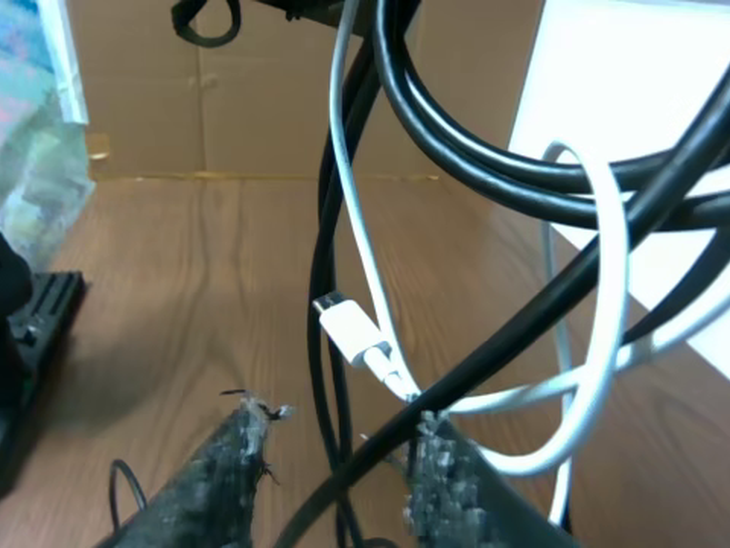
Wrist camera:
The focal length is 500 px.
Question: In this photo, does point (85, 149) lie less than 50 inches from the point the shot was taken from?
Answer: Yes

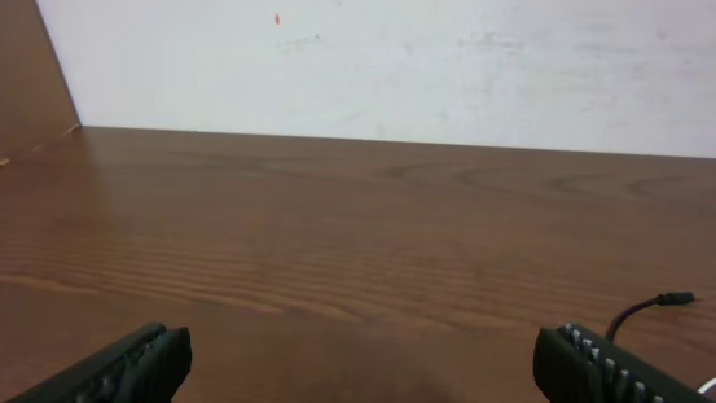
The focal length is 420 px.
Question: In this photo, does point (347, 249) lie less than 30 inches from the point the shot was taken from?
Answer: Yes

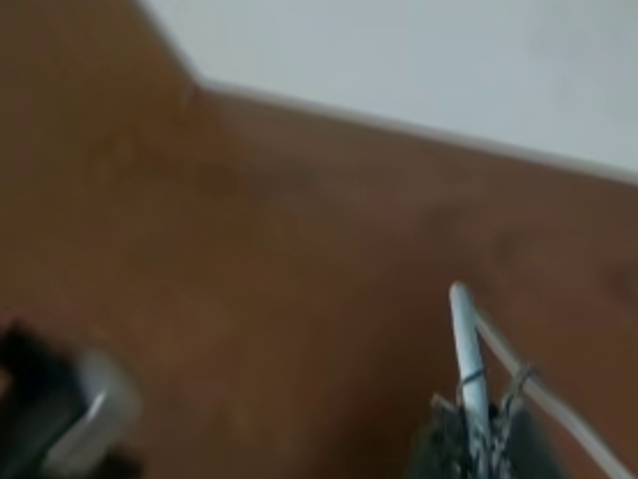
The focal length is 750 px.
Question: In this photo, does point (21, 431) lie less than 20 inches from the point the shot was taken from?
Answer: Yes

